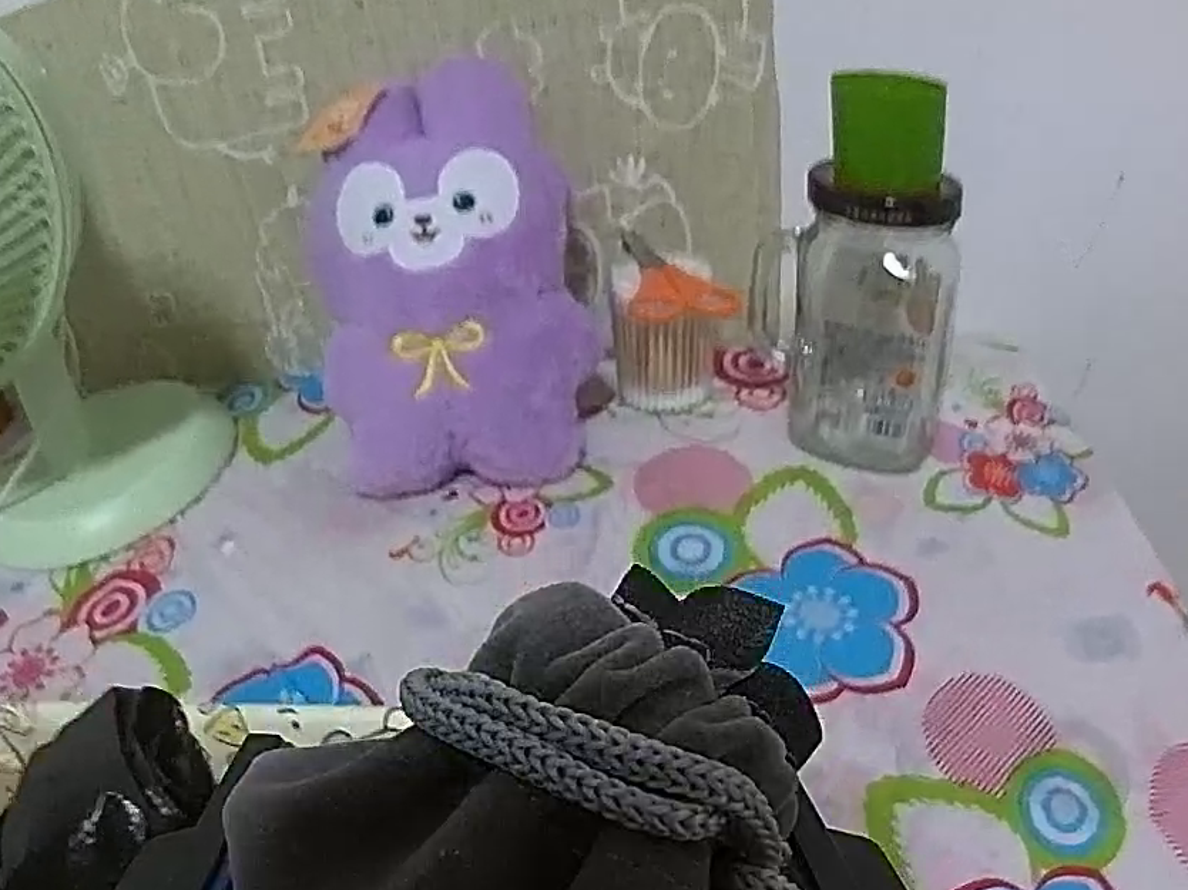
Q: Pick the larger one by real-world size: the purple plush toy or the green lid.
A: The purple plush toy
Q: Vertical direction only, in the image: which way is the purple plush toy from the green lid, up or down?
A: Down
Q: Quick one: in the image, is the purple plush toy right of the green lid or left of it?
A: Left
